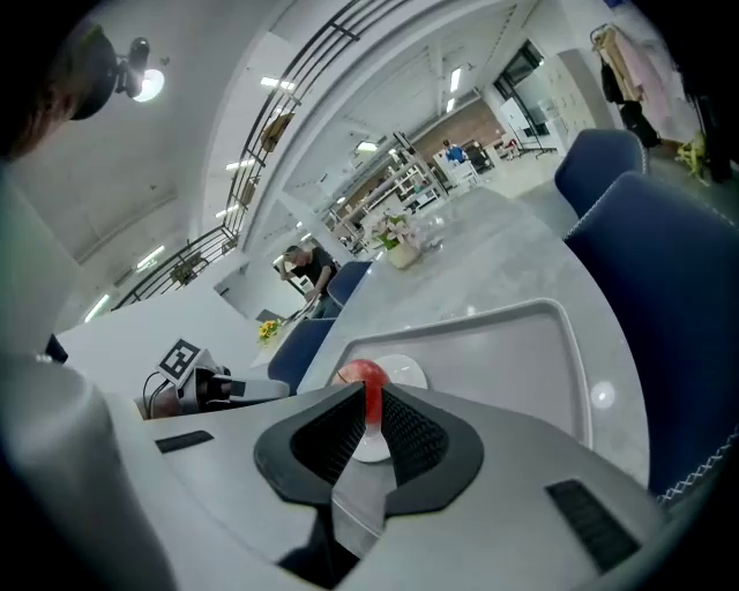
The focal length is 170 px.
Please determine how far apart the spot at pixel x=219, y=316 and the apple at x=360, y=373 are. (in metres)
That's roughly 2.96 meters.
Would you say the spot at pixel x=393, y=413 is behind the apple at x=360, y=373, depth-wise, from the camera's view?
no
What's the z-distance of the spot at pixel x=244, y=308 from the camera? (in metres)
Roughly 3.93 meters.
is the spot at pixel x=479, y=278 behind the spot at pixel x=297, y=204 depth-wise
no
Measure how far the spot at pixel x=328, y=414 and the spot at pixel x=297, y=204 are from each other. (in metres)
My estimate is 3.50 meters.
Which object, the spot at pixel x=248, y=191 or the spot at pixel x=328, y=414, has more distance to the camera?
The spot at pixel x=248, y=191 is further away.
